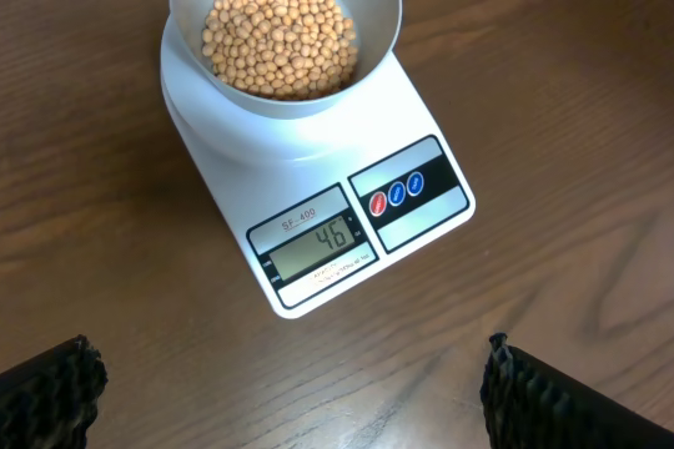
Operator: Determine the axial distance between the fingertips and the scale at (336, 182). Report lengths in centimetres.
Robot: 17.2 cm
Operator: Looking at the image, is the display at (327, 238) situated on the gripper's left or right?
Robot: right
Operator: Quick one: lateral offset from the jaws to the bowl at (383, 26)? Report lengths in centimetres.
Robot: right: 4.8 cm
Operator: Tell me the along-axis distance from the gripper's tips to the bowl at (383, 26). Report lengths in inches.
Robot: 7.0 in
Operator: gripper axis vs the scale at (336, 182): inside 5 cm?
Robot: yes
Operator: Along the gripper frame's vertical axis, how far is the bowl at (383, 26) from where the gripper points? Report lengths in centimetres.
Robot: up: 7.3 cm
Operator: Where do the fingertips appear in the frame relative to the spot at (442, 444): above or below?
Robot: above
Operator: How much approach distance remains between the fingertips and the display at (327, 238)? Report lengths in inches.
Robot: 6.0 in
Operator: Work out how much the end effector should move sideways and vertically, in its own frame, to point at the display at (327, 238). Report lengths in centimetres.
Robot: right: 2.0 cm, then down: 4.7 cm
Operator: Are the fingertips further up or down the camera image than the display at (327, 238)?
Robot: down
